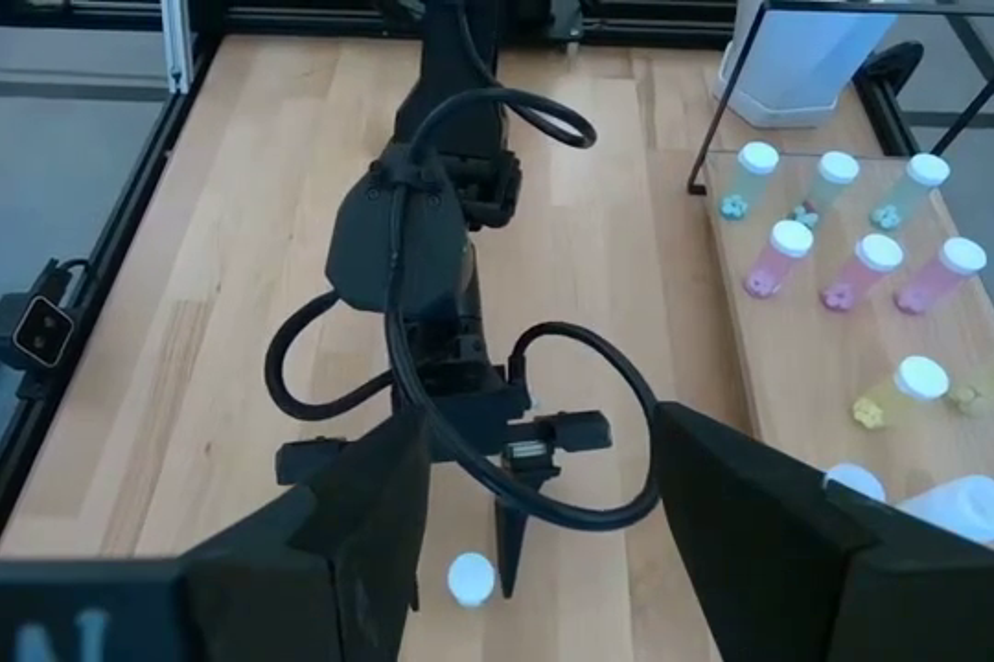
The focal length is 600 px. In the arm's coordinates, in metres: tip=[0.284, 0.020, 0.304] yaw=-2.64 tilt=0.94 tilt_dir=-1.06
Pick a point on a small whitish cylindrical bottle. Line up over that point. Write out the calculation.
Small whitish cylindrical bottle: pixel (913, 387)
Where the gripper would land: (502, 628)
Offset right in the picture ≈ 0.238 m
Offset up in the picture ≈ 0.114 m
Picture right, in the arm's axes = (cos(yaw), sin(yaw)) = (cos(-2.64), sin(-2.64)) = (-0.877, -0.481)
Picture up, in the arm's axes = (-sin(yaw), cos(yaw)) = (0.481, -0.877)
Move = offset right × picture right + offset up × picture up = 0.238 × (-0.877, -0.481) + 0.114 × (0.481, -0.877) = (-0.154, -0.214) m
New position = tip + move = (0.284, 0.020) + (-0.154, -0.214) = (0.130, -0.194) m
Length of the move = √((-0.154)² + (-0.214)²) = 0.264 m
Already lined up (within 0.02 m)? 0.264 ≥ 0.02, so no
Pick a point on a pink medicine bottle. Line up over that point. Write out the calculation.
Pink medicine bottle: pixel (790, 238)
Where the gripper would land: (502, 628)
Offset right in the picture ≈ 0.196 m
Offset up in the picture ≈ 0.226 m
Picture right, in the arm's axes = (cos(yaw), sin(yaw)) = (cos(-2.64), sin(-2.64)) = (-0.877, -0.481)
Picture up, in the arm's axes = (-sin(yaw), cos(yaw)) = (0.481, -0.877)
Move = offset right × picture right + offset up × picture up = 0.196 × (-0.877, -0.481) + 0.226 × (0.481, -0.877) = (-0.063, -0.292) m
New position = tip + move = (0.284, 0.020) + (-0.063, -0.292) = (0.221, -0.272) m
Length of the move = √((-0.063)² + (-0.292)²) = 0.299 m
Already lined up (within 0.02 m)? 0.299 ≥ 0.02, so no
